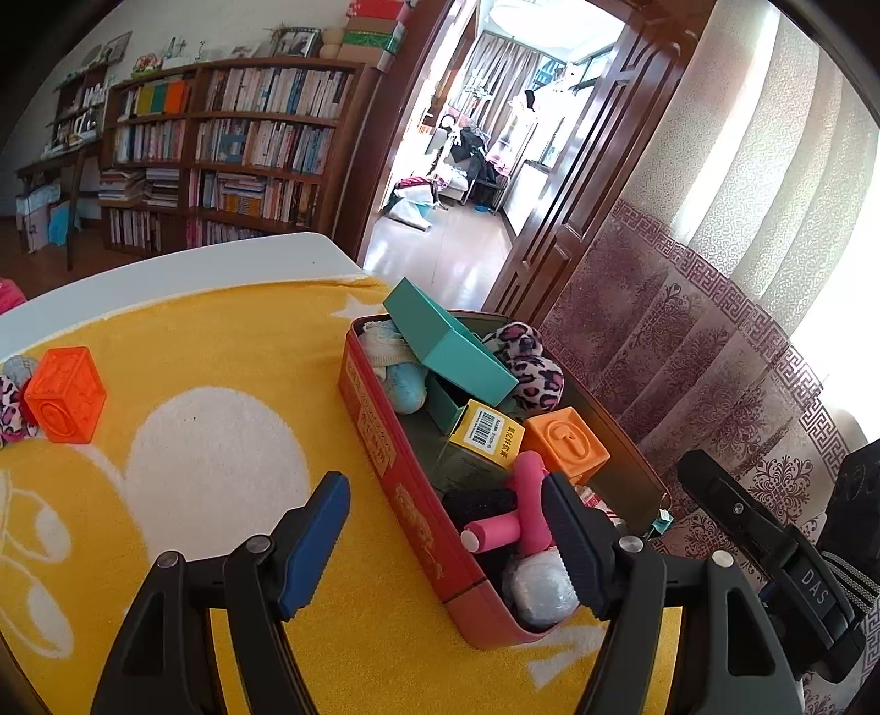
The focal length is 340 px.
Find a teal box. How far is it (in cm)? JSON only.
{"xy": [451, 347], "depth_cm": 20.3}
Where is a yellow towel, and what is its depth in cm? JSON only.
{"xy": [220, 341], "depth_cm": 26.1}
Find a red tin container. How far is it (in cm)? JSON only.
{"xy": [385, 468], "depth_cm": 21.0}
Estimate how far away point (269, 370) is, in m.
0.260
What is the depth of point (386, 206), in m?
2.756
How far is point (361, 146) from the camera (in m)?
1.167
